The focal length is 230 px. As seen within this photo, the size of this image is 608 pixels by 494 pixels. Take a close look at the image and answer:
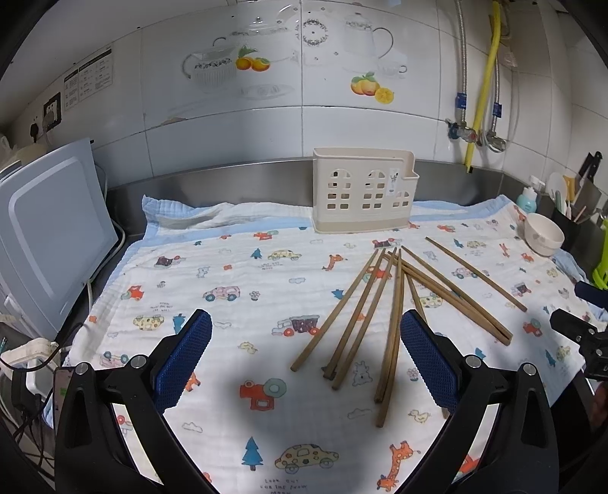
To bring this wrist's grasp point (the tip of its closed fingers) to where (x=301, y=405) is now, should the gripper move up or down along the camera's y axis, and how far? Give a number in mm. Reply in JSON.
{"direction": "down", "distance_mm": 109}

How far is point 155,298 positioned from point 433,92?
0.68 meters

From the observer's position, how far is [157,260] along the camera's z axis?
348 mm

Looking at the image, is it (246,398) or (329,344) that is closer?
(246,398)

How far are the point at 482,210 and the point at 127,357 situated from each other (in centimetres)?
78.6

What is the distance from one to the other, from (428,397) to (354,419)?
7.7 cm

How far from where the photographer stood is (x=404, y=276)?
31.9cm

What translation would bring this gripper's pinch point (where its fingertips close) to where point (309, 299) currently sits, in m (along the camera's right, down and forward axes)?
(0.004, 0.032, 0.157)

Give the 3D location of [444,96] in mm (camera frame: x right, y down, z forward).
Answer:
(331, -360, 404)

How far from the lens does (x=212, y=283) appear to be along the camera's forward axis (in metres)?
0.31

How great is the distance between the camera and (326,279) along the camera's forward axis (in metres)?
0.32

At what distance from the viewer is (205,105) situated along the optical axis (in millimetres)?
361

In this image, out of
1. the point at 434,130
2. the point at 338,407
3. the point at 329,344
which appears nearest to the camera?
the point at 338,407

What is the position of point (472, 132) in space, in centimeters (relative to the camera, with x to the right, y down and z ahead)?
(38.0, -26.1, 38.9)

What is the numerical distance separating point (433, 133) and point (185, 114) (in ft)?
1.82

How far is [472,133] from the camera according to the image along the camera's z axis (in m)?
0.39

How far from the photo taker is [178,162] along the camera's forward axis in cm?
41.1

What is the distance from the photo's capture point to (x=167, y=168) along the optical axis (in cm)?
41.2

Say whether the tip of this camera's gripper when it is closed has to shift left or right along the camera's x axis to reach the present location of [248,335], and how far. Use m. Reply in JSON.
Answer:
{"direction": "left", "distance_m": 0.064}

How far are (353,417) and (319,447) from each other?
42 millimetres

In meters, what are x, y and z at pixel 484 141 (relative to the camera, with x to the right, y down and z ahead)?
(0.491, -0.289, 0.456)

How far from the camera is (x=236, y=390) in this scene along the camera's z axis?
0.18 meters

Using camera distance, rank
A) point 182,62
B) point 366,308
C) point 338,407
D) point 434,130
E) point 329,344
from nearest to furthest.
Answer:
1. point 338,407
2. point 329,344
3. point 366,308
4. point 182,62
5. point 434,130

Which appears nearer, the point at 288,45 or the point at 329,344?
the point at 329,344

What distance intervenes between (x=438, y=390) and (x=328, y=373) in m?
0.16

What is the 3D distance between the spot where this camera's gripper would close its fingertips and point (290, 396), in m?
0.12

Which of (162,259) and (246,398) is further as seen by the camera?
(162,259)
